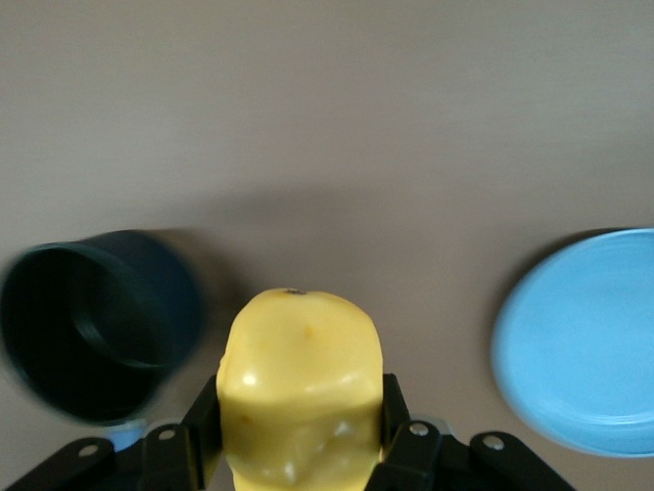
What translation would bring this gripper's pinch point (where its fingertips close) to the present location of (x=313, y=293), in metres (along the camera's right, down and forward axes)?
(0.004, -0.040, 0.004)

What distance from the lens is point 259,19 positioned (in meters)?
0.335

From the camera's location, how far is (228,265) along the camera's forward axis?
1.298 feet

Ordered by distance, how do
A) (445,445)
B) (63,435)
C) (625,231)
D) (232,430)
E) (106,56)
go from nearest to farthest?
(445,445) → (232,430) → (625,231) → (106,56) → (63,435)

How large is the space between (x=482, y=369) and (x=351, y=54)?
12.00 inches

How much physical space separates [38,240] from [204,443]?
1.376 ft

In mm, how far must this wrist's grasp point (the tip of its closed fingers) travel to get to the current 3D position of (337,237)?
216

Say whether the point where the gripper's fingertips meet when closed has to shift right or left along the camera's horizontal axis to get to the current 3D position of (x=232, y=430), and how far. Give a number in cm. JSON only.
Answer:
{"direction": "left", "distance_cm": 2.3}

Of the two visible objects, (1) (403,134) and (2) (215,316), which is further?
(2) (215,316)

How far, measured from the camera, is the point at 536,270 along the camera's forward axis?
0.331m

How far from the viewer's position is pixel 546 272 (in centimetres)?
32.6

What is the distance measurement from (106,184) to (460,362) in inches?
15.36

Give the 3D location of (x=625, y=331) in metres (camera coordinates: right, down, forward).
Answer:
(0.247, 0.071, 0.327)

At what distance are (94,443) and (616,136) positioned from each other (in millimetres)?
376

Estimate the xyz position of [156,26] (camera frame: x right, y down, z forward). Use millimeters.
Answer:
(-155, -198, 352)

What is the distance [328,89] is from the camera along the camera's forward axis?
0.338m

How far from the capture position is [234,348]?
0.480 ft

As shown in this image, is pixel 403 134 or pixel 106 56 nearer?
pixel 403 134

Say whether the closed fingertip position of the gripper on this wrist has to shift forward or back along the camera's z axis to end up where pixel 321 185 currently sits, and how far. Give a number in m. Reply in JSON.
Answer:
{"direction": "forward", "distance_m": 0.195}

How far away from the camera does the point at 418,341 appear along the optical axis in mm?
376

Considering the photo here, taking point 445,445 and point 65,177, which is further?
point 65,177

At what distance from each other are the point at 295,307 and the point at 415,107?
0.238 metres

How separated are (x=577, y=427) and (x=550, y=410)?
2.7 cm

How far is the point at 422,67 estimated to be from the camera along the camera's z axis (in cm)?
32.0

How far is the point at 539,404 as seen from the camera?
0.353 meters

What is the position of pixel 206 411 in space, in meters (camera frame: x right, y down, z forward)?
(-0.040, 0.054, 0.128)

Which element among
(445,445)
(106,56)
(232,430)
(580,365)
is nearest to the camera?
(445,445)
